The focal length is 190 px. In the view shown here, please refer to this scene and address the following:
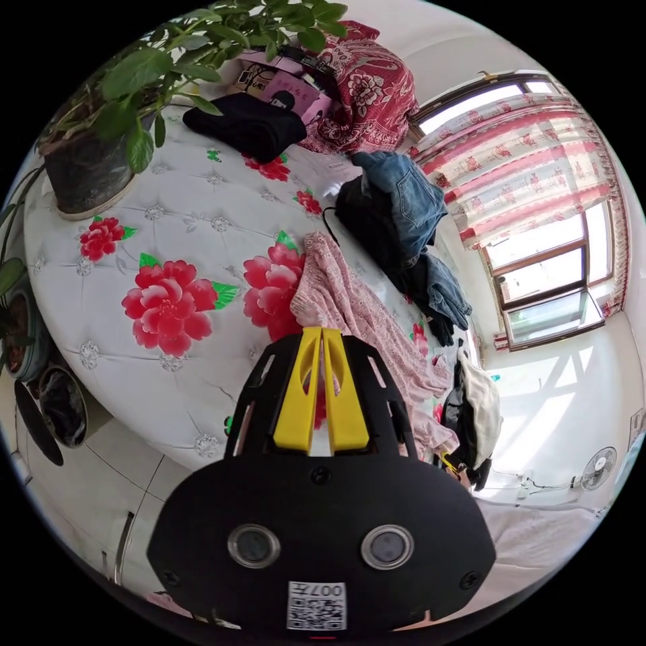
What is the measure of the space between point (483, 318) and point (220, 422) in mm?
2713

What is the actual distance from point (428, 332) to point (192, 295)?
790 mm

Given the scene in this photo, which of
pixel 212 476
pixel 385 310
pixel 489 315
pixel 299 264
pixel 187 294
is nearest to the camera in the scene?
pixel 212 476

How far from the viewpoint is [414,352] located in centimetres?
55.4

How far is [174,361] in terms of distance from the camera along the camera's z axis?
0.18 m

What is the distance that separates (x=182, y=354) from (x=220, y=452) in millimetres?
130

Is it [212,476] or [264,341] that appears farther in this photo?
[264,341]

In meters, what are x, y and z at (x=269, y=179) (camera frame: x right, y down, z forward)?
(-0.125, -0.336, 0.339)

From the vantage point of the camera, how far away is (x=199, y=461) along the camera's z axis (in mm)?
166

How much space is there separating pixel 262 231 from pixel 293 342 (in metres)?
0.28

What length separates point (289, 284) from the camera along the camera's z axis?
318 mm

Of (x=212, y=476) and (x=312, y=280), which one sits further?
(x=312, y=280)

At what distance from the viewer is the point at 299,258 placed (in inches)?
13.58

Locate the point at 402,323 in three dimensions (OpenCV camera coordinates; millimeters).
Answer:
(245, -16, 567)

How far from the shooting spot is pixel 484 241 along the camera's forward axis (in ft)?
4.08

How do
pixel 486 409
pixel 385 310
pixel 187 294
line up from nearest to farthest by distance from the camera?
pixel 187 294 < pixel 385 310 < pixel 486 409

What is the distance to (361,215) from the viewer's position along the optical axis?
0.44 meters

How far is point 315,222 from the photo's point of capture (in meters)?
0.40

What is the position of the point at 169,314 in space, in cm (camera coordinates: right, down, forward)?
(-19.2, -1.7, 18.7)

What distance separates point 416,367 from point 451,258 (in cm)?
163.8

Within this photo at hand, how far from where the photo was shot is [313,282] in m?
0.33

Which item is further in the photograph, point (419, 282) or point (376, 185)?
point (419, 282)

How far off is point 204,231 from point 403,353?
550 mm
